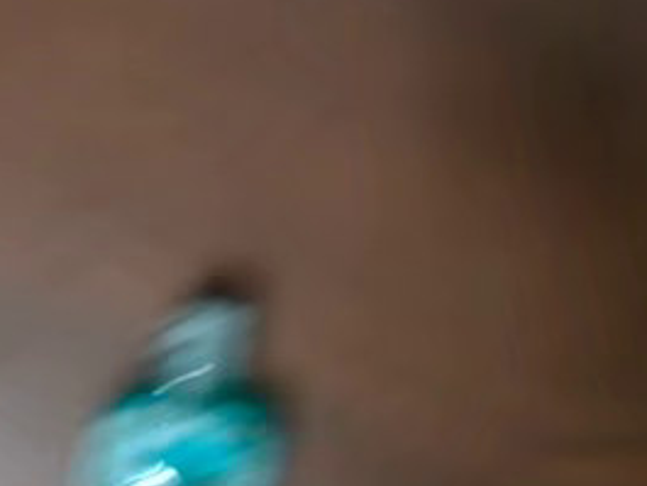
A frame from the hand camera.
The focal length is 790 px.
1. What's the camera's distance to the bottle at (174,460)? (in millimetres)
The camera is 321 mm from the bottle at (174,460).
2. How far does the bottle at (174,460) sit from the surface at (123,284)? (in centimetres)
I get 8 cm.
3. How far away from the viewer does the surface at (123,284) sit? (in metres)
Estimated at 0.35 m.
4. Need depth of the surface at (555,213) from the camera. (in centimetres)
About 38 cm from the camera.
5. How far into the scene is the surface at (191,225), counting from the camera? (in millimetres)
Depth: 358 mm.
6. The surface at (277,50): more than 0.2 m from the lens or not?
yep
